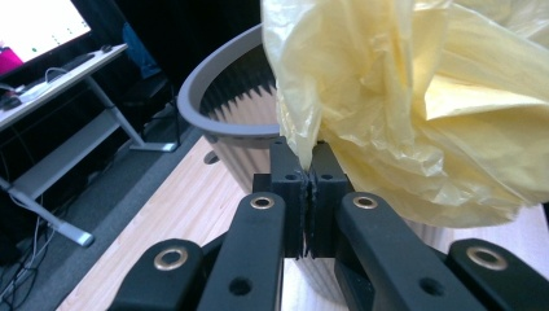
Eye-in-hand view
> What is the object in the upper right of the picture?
A yellow plastic bag
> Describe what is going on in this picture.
A black gripper is pinching a crumpled, pale yellow plastic bag beside a bin with a grey rim. The bin stands on a light wooden surface. In the background there is a desk with a bright screen above it, on a dark grey floor.
> How far off is the grey ribbed bin at (x=222, y=109) from whoever took this picture?
In camera coordinates, the grey ribbed bin at (x=222, y=109) has a depth of 25.4 centimetres.
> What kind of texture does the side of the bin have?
Vertical ribs
> What's the distance to pixel (x=391, y=47) from the camera position?
Pixel (x=391, y=47) lies at roughly 9.8 centimetres from the camera.
